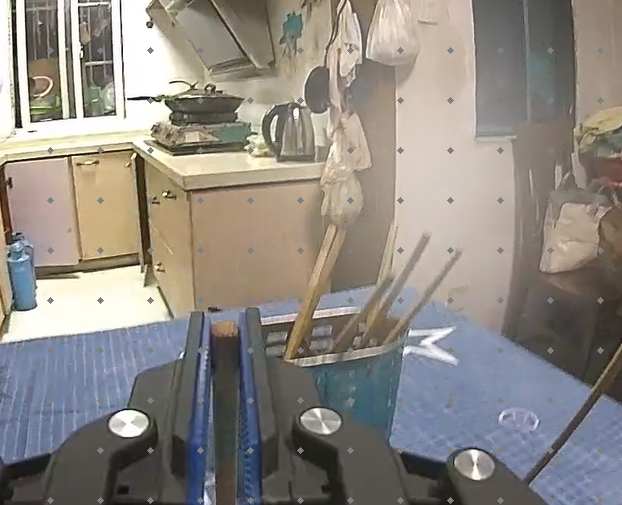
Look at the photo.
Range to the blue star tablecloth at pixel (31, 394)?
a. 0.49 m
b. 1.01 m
a.
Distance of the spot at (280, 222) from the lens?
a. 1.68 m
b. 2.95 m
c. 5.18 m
a.
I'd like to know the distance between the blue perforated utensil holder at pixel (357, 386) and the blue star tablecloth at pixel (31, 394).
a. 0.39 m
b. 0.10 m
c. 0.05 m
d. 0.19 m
a.
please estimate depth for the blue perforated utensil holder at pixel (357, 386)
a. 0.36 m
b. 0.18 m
a.
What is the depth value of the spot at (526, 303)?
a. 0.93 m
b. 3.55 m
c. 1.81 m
c.
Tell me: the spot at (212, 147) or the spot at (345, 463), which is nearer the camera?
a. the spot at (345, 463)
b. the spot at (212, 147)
a.
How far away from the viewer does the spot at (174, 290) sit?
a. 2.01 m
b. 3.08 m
a.
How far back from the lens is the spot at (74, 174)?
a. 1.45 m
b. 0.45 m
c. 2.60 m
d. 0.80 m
c.
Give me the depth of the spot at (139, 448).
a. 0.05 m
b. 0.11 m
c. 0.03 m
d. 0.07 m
d.
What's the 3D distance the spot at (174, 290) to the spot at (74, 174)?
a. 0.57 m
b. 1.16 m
b.
